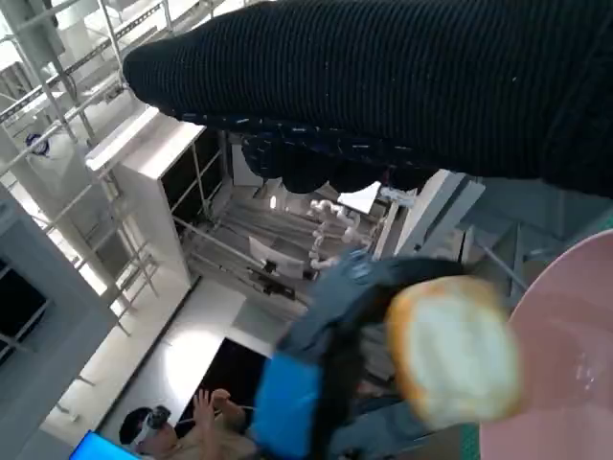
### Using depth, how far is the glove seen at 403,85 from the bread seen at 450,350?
3.4 inches.

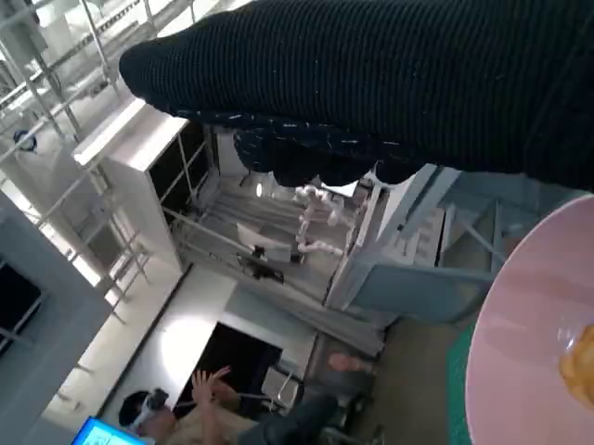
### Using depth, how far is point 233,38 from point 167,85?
0.7 inches.

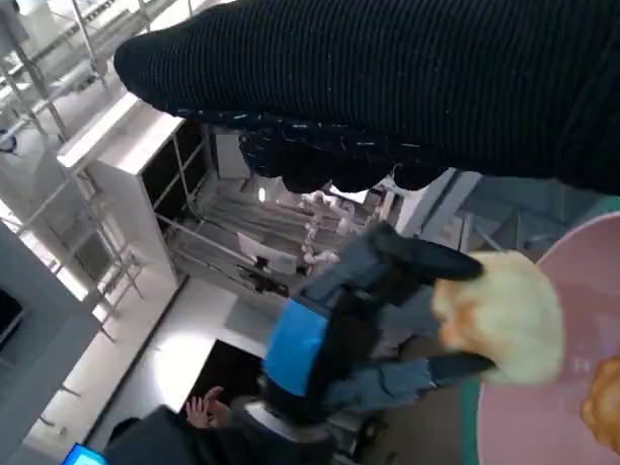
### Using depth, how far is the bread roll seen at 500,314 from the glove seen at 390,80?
5.1 inches.

